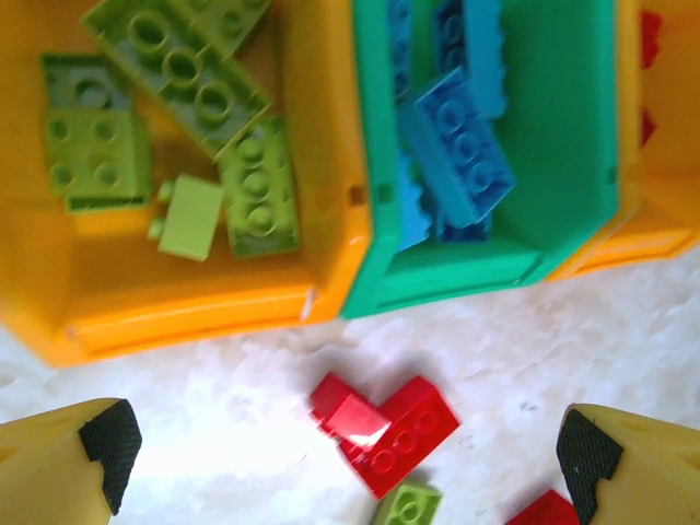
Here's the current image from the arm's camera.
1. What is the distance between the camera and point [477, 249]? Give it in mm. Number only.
221
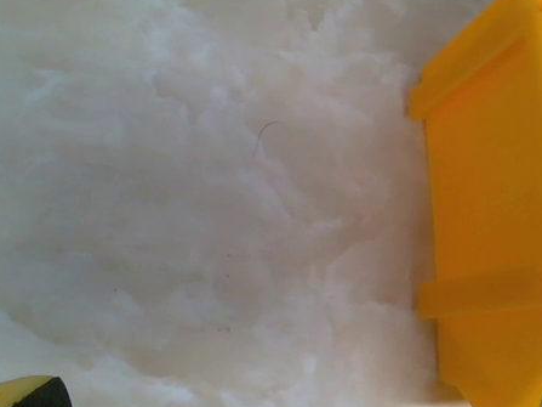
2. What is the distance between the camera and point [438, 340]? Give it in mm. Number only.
192
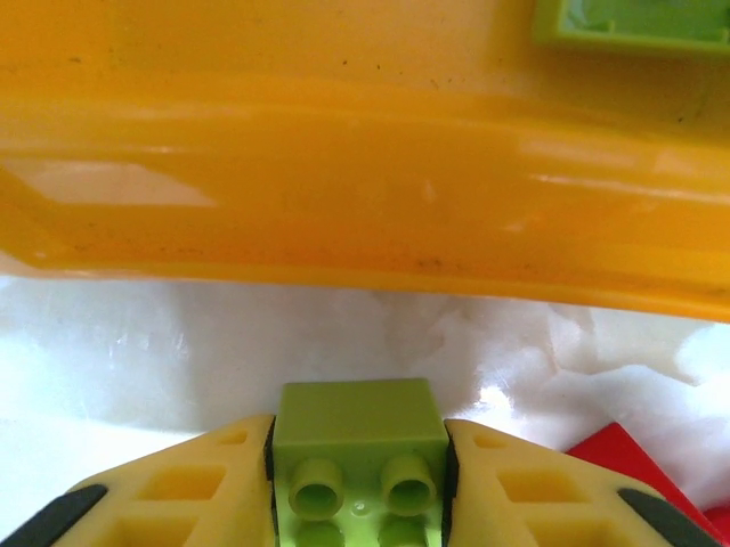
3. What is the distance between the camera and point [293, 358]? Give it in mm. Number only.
93
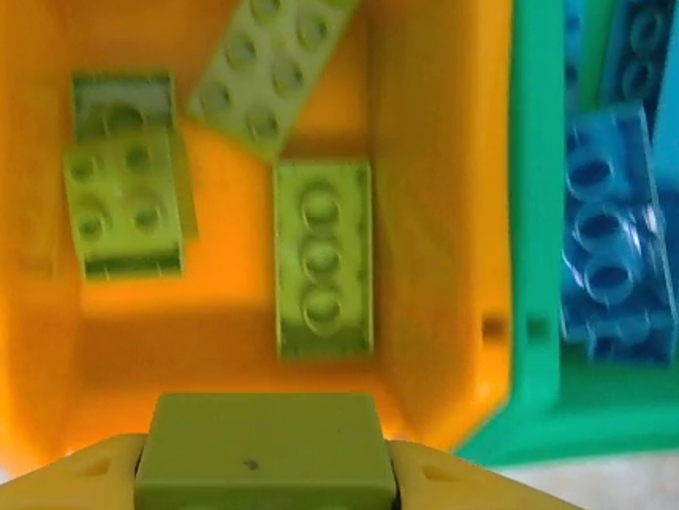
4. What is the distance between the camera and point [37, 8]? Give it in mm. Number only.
147
